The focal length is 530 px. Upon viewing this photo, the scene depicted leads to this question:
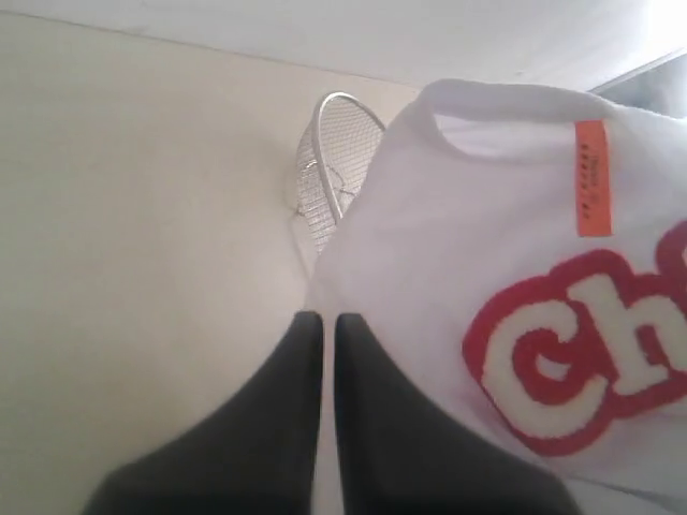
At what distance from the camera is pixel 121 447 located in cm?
25.0

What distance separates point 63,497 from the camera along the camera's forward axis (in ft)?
0.742
